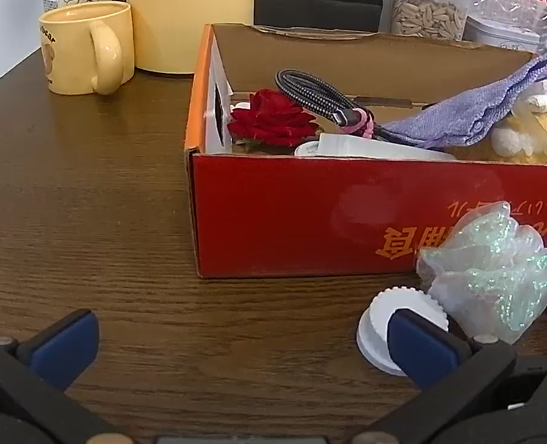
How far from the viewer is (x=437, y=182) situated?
0.19 m

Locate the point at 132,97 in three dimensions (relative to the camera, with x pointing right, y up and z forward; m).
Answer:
(-0.131, 0.116, 0.398)

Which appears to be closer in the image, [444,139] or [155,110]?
[444,139]

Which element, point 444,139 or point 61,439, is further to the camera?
point 444,139

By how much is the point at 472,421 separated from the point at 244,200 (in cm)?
14.1

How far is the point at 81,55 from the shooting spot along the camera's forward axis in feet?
1.23

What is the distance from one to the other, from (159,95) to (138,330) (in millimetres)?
272

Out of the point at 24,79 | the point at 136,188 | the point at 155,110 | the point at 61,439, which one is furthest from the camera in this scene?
the point at 24,79

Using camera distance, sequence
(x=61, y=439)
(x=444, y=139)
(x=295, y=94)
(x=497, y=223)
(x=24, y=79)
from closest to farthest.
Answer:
(x=61, y=439)
(x=497, y=223)
(x=444, y=139)
(x=295, y=94)
(x=24, y=79)

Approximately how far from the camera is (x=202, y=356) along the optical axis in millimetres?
188

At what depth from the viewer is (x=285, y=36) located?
365 millimetres

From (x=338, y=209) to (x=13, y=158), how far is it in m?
0.26

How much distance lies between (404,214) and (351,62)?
23.0 centimetres

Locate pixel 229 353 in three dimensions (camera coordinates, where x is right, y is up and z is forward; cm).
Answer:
(-1.8, -5.7, 19.0)

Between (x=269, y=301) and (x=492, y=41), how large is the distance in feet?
1.74

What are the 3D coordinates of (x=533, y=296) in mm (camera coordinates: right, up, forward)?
(107, -31, 163)

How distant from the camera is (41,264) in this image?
0.731 feet

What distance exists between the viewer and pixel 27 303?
0.20 m

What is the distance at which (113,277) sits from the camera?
22.1 cm

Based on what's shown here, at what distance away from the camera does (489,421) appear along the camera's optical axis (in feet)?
0.21

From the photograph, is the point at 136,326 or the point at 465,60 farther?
the point at 465,60

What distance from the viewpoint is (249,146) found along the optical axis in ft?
1.07

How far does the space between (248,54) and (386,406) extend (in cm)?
30.5
